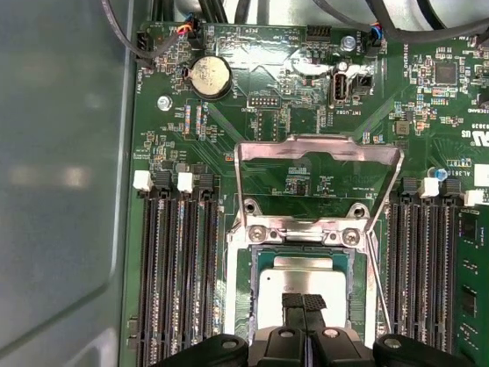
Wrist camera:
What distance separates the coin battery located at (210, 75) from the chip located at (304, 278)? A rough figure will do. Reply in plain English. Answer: The coin battery located at (210, 75) and the chip located at (304, 278) sit about 111 millimeters from each other.
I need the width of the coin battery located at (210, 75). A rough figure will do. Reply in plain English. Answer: Measured across, the coin battery located at (210, 75) comes to 22 millimeters.
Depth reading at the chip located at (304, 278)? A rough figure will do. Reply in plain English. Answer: The chip located at (304, 278) has a depth from the camera of 168 millimeters.
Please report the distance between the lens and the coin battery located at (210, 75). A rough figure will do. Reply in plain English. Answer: The distance from the camera to the coin battery located at (210, 75) is 176 millimeters.
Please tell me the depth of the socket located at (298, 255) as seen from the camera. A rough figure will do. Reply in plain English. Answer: The socket located at (298, 255) sits 171 millimeters from the camera.
